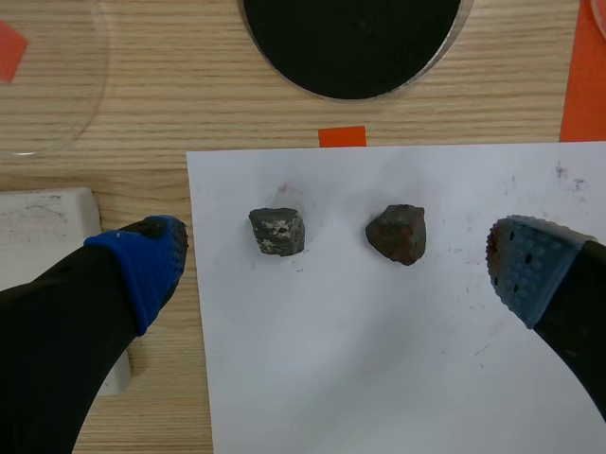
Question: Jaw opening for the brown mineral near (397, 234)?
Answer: 2.5 cm

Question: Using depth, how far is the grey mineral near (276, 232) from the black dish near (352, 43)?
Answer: 8.1 cm

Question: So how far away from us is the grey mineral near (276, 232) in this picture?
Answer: 14.6 cm

